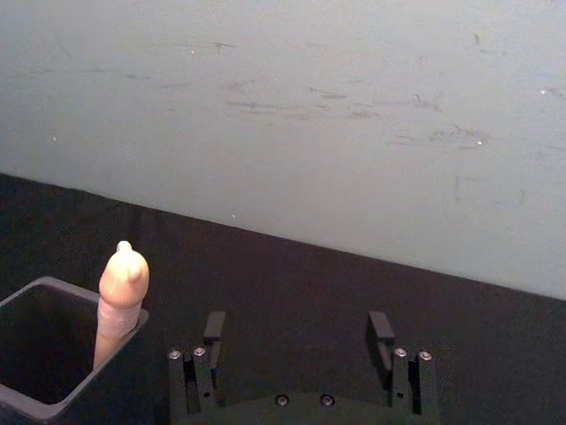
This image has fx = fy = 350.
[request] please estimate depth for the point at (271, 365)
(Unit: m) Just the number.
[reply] 0.298
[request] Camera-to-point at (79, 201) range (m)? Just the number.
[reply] 0.493
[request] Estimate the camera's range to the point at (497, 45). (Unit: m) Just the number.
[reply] 0.302
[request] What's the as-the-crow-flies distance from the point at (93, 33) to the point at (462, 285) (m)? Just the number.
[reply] 0.519
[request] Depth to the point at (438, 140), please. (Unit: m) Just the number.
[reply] 0.351
